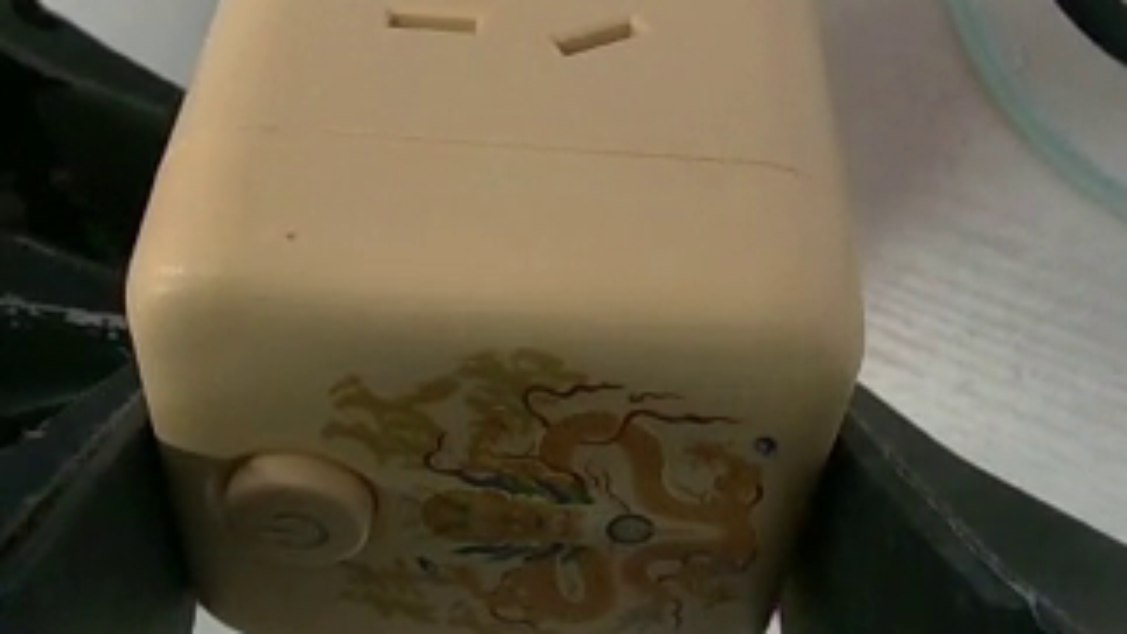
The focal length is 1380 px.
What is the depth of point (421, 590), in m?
0.12
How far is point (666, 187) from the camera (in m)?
0.11
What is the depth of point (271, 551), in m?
0.12
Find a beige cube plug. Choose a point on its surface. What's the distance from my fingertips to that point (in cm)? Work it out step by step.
Where the fingertips would meet: at (491, 381), depth ≈ 14.9 cm
Beige cube plug: at (495, 288), depth ≈ 10.0 cm
Ahead = object depth − fingertip depth = 10.0 − 14.9 = -4.9 cm
Right of the fingertips ≈ 0.1 cm
Down from the fingertips ≈ -1.3 cm
Distance = √(ahead² + right² + down²) = √((-4.9)² + 0.1² + (-1.3)²) = 5.1 cm
